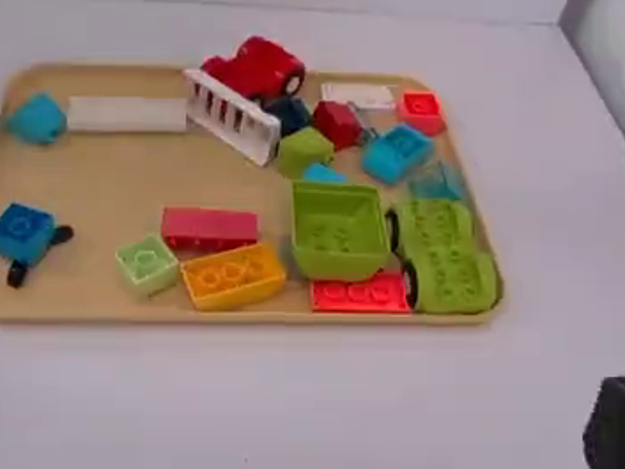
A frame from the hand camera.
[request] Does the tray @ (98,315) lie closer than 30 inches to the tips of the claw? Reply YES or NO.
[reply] YES
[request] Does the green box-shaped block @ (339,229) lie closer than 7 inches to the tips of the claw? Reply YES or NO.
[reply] NO
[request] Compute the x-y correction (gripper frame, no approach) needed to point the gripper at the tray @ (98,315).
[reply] left: 4.1 inches, down: 8.1 inches
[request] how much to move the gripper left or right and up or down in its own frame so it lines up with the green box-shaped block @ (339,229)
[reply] right: 2.1 inches, down: 7.1 inches
